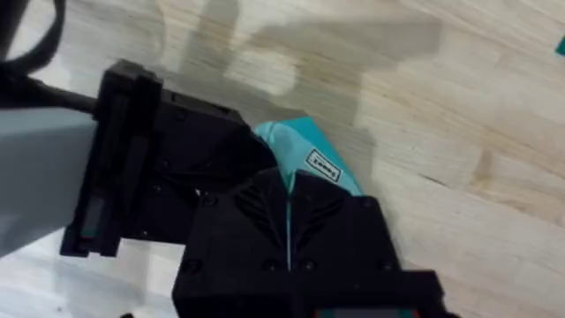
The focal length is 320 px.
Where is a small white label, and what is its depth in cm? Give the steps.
Pixel: (316, 160)
Edge pixels: (309, 154), (338, 178)
Size in the image = sqrt((338 - 309)**2 + (178 - 154)**2) = 38 px
Physical size ~ 3.0 cm
Distance from the camera = focal length * physical size / size in the image = 320 * 3.0 / 38 = 25.3 cm
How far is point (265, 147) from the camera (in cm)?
20.4
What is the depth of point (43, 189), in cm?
13.1
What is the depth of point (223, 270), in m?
0.109
